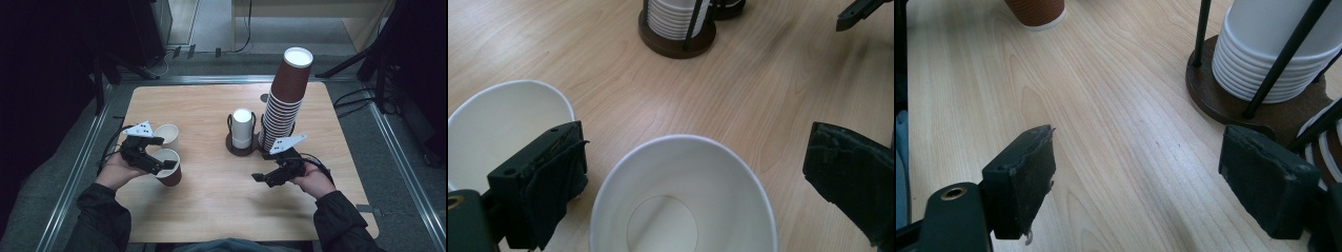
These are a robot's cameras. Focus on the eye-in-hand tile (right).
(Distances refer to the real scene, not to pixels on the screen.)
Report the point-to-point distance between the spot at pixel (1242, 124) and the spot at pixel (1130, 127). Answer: 8.9 centimeters.
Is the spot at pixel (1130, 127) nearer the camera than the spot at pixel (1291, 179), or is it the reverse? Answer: The spot at pixel (1291, 179).
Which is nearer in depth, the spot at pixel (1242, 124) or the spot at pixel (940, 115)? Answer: The spot at pixel (1242, 124).
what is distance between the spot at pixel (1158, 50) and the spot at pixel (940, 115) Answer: 23.9 centimeters.
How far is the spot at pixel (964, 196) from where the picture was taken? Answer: 6.2 centimeters.
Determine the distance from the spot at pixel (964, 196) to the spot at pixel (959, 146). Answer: 18.7 centimeters.
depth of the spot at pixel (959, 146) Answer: 21.5 centimeters.
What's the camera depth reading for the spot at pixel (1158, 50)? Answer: 24.1 centimeters.
